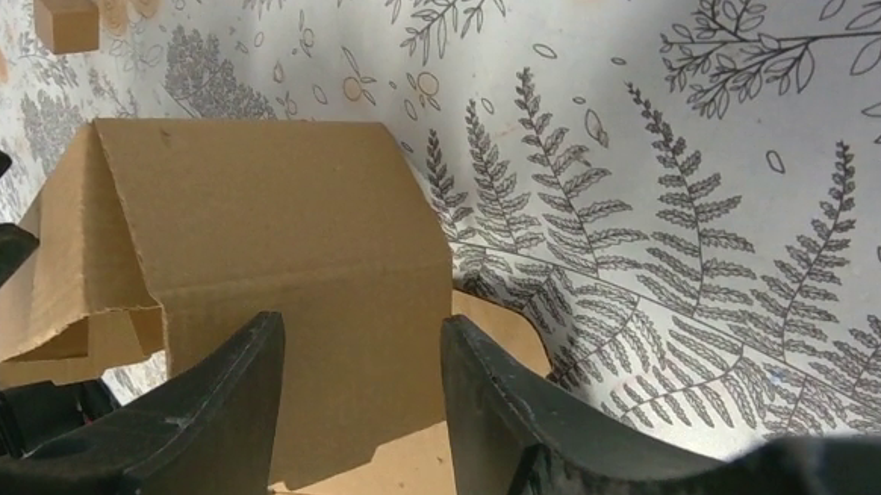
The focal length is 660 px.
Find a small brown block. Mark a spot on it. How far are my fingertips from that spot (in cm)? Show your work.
Where the fingertips would meet: pixel (361, 324), depth ≈ 14.9 cm
Small brown block: pixel (67, 15), depth ≈ 33.6 cm
Forward = object depth - fingertip depth = 33.6 - 14.9 = 18.7 cm
Right of the fingertips ≈ -15.3 cm
Down from the fingertips ≈ -13.6 cm
Total distance = √(forward² + right² + down²) = √(18.7² + (-15.3)² + (-13.6)²) = 27.7 cm
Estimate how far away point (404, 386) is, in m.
0.175
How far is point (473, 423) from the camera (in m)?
0.105
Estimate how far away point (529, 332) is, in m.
0.190
